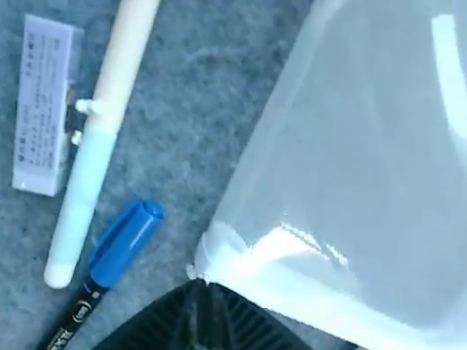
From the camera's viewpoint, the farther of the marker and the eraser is the marker.
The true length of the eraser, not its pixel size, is 60 mm.
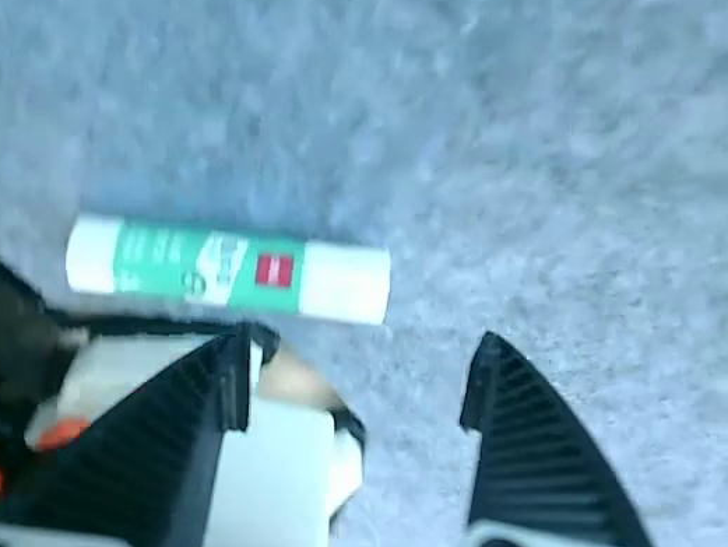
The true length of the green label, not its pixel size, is 49 mm.
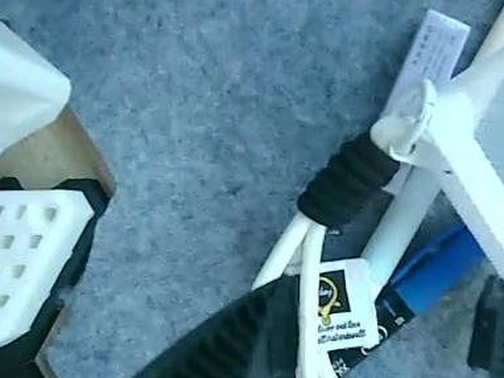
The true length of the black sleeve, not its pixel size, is 30 mm.
